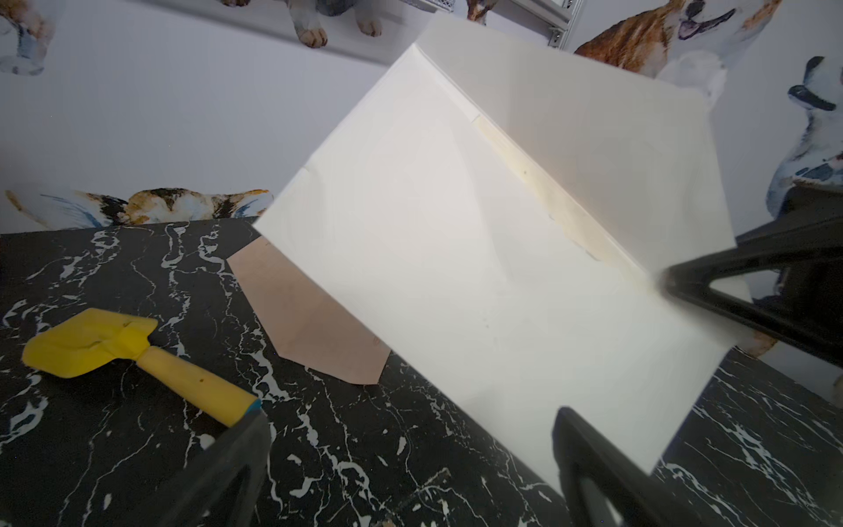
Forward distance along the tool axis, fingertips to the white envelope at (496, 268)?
The white envelope at (496, 268): 5.5 centimetres.
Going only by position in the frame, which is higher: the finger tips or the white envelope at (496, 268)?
In the frame, the white envelope at (496, 268) appears higher than the finger tips.
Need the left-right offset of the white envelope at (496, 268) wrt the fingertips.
3.8 centimetres right to line up with the white envelope at (496, 268).
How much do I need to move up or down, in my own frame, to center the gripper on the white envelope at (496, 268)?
Offset is 2.3 centimetres up.
